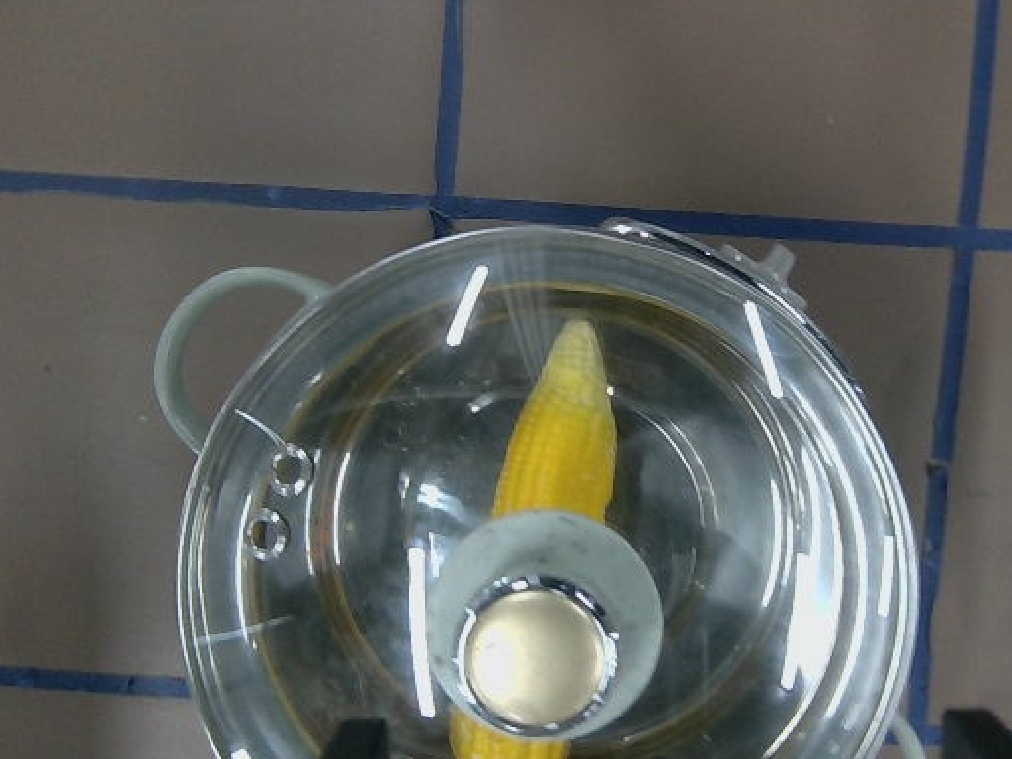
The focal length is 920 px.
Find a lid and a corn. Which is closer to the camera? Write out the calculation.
Lid: at (647, 414), depth ~ 39.4 cm
Corn: at (562, 447), depth ~ 34.4 cm
Comparison: 34.4 < 39.4
Answer: corn
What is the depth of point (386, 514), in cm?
39.2
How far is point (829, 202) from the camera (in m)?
0.421
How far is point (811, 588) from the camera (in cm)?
34.1
